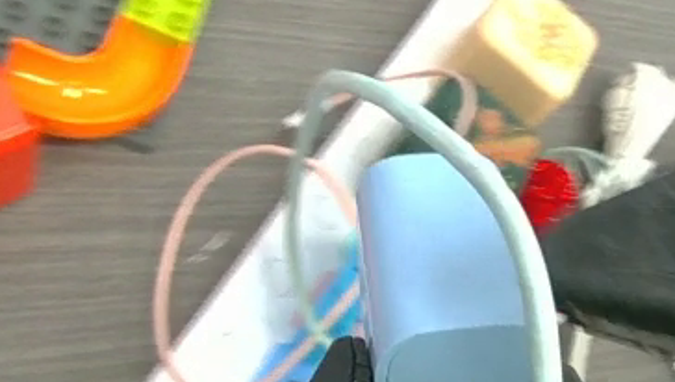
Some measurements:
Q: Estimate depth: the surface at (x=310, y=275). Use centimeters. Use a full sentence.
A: The camera is separated from the surface at (x=310, y=275) by 37.0 cm.
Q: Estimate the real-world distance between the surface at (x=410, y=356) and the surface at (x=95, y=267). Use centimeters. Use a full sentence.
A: The distance of the surface at (x=410, y=356) from the surface at (x=95, y=267) is about 28.2 cm.
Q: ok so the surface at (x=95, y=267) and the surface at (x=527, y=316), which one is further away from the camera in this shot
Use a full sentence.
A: Of the surface at (x=95, y=267) and the surface at (x=527, y=316), the one with the larger depth is the surface at (x=95, y=267).
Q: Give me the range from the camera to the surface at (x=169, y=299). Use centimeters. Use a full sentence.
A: From the lens, the surface at (x=169, y=299) is about 37.4 cm away.
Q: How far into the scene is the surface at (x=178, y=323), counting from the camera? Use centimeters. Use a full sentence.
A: The surface at (x=178, y=323) lies at roughly 37.2 cm from the camera.
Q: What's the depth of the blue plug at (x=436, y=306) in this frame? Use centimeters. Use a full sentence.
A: The distance from the camera to the blue plug at (x=436, y=306) is 11.4 cm.
